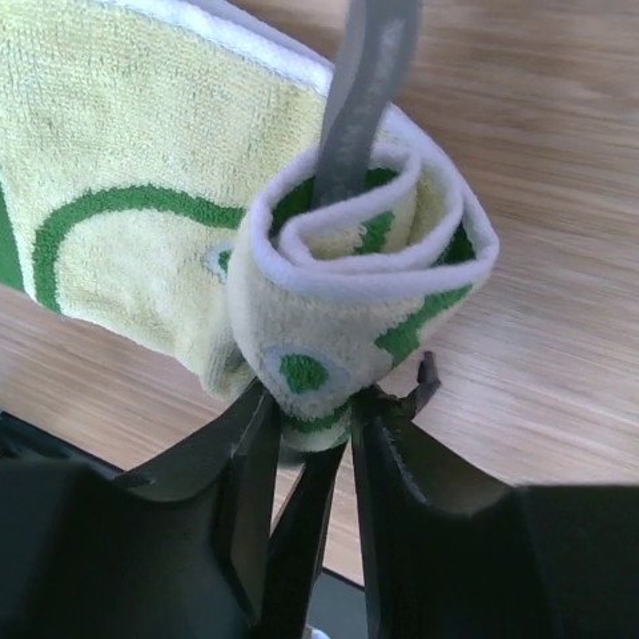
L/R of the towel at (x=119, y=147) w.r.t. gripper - Left
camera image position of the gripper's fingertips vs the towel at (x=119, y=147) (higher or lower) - Lower
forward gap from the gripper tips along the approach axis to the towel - 39 mm
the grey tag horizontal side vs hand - Right
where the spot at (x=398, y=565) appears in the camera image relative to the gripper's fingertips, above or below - Below
